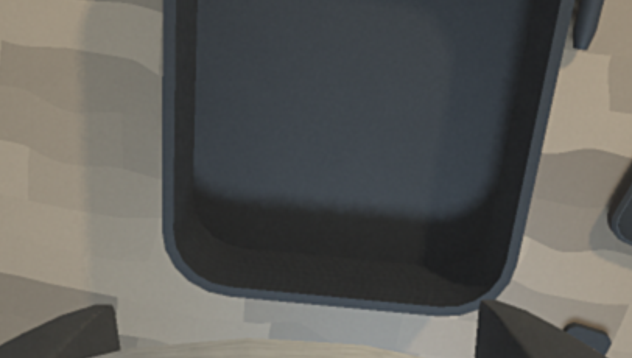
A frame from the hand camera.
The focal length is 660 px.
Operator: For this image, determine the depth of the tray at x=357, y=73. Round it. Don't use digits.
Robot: Twenty-four centimetres
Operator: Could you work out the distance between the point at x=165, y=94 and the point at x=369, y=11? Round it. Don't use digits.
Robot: Eight centimetres
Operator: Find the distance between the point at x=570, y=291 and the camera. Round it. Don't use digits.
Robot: Twenty-seven centimetres
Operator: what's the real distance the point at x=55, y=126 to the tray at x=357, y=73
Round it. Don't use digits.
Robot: Twelve centimetres
